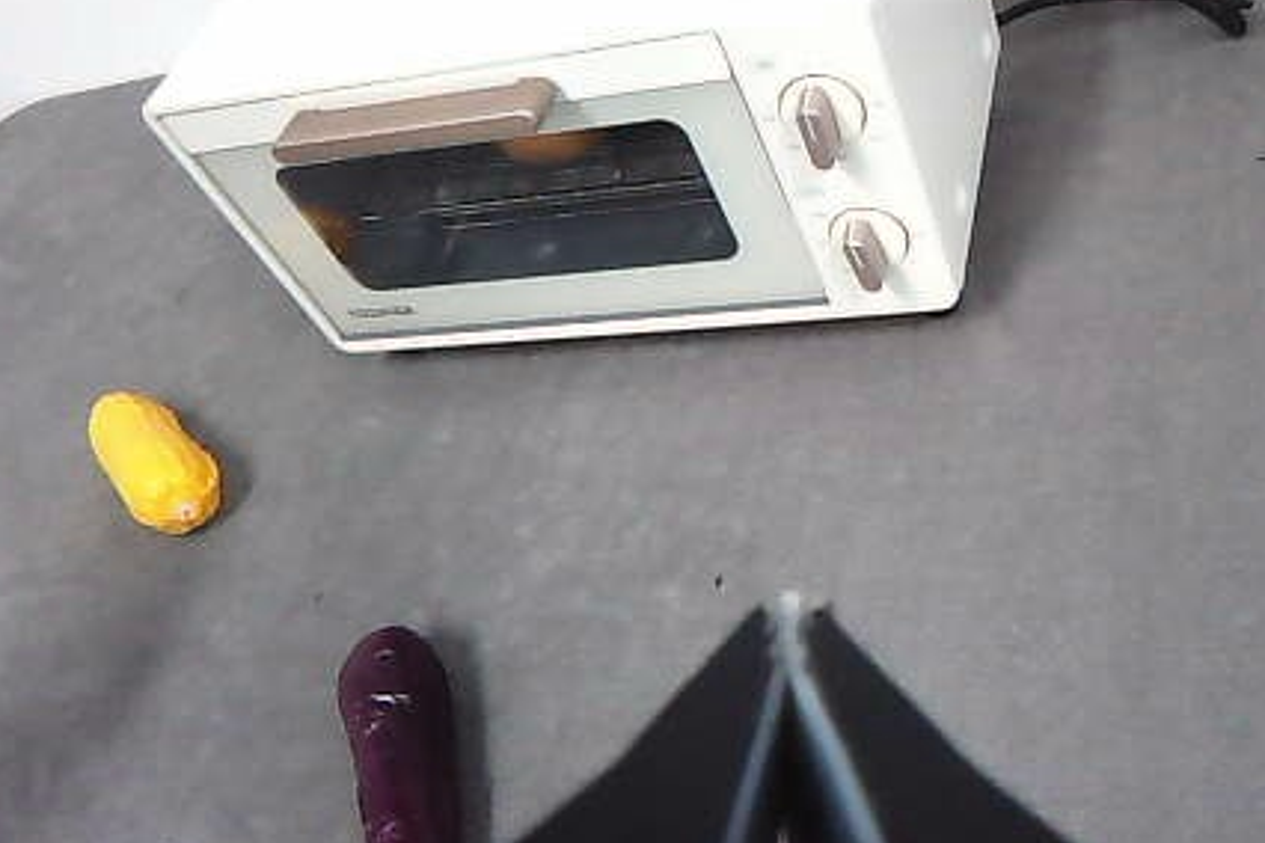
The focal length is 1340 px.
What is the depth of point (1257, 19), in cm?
74.5
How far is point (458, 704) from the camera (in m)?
0.605
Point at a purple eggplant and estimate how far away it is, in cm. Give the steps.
Pixel: (396, 693)
Opposite edges: (356, 767), (456, 755)
Size in the image = √((456 − 356)² + (767 − 755)²) = 101 px
Actual size ≈ 4.1 cm
Distance = focal length × actual size ÷ size in the image = 1340 × 4.1 ÷ 101 = 54.4 cm
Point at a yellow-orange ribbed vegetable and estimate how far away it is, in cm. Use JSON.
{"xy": [164, 473], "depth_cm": 71.1}
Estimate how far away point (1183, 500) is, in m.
0.562
